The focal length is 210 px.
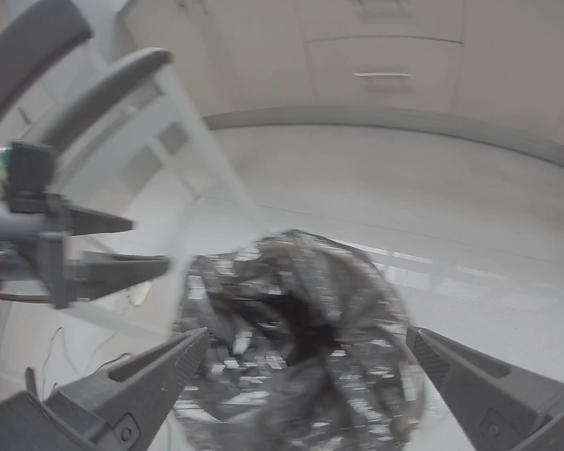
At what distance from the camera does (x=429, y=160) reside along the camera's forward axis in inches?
21.01

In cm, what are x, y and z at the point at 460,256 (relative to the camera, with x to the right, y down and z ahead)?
(39.3, 6.9, 35.5)

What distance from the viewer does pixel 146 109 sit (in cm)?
22.0

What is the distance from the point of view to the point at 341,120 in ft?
2.463

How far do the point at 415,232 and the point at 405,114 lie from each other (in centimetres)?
45.9

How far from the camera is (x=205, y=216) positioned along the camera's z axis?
2.240ft

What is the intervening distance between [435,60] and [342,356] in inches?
27.98

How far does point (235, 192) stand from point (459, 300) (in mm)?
498

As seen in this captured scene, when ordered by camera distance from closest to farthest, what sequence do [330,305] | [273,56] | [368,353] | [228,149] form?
[368,353]
[330,305]
[273,56]
[228,149]

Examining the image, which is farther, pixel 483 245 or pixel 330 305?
pixel 483 245

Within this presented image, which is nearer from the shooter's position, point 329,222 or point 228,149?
point 329,222

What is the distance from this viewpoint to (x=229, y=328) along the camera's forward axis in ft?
0.646

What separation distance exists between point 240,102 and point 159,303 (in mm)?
815

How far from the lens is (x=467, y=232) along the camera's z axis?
0.375 meters

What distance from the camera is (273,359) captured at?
200 mm

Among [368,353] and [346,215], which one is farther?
[346,215]

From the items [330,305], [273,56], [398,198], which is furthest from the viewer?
[273,56]

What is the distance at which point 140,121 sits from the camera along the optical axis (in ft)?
0.730

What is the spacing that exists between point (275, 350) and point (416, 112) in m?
0.779

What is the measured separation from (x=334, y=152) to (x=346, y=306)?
61.4cm

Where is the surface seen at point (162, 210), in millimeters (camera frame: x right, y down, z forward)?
(-490, -60, 790)

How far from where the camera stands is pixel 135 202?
2.995 feet

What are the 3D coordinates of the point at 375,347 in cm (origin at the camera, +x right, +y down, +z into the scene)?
(7.7, 10.3, 14.6)
